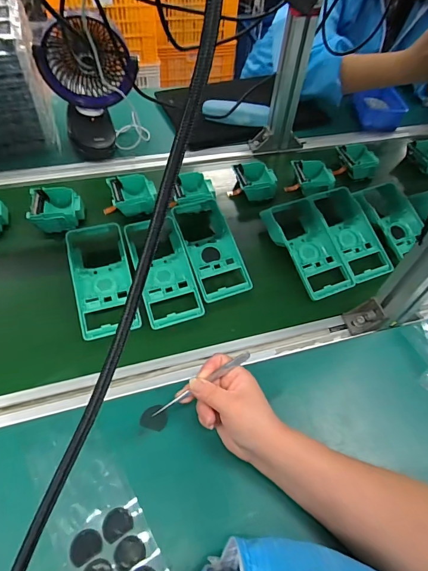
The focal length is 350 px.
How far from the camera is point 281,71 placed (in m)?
0.66

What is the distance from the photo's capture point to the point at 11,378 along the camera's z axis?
45.4 cm

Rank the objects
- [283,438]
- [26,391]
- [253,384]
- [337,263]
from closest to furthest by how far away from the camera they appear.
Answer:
1. [283,438]
2. [253,384]
3. [26,391]
4. [337,263]

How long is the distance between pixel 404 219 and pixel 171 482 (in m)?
0.57

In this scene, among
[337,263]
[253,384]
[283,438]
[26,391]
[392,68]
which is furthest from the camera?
[392,68]

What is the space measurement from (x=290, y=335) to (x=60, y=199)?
18.04 inches

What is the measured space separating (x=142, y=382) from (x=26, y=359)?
0.16m

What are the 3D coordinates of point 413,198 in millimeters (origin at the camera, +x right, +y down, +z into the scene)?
(382, -168, 665)

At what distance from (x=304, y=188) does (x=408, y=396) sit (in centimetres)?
39.2

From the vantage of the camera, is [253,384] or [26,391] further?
[26,391]

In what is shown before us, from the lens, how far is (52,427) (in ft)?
1.37

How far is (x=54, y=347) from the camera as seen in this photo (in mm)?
476

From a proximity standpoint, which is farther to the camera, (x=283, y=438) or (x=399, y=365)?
(x=399, y=365)

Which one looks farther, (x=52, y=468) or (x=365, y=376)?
(x=365, y=376)

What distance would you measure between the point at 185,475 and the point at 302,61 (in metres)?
0.69

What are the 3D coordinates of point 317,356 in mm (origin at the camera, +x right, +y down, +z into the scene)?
(143, 98, 489)

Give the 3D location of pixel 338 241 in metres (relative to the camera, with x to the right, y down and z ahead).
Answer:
(0.213, -0.076, 0.599)

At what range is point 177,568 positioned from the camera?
0.36 meters

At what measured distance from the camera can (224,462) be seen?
396 millimetres

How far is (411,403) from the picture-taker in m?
0.46

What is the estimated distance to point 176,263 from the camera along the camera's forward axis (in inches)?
21.61

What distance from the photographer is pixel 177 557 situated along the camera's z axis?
14.24 inches

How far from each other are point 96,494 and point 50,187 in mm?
484
